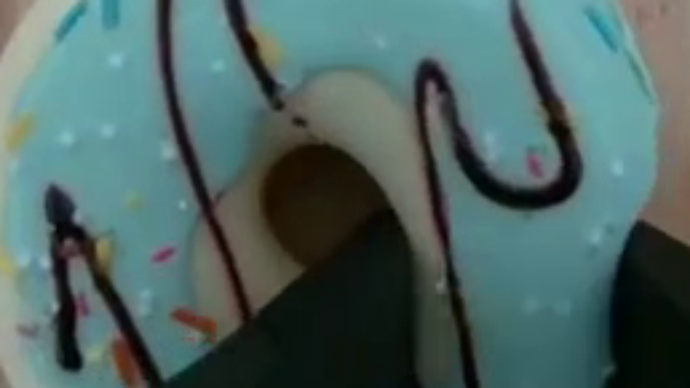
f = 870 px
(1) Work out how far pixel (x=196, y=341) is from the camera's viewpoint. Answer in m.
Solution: 0.096
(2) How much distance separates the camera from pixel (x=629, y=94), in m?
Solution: 0.089
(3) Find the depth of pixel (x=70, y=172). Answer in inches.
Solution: 3.6
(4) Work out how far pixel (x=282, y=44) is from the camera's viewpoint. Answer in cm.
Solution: 8.8
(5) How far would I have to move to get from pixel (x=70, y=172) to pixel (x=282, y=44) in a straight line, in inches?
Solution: 1.0
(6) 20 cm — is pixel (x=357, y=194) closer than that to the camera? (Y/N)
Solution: Y.
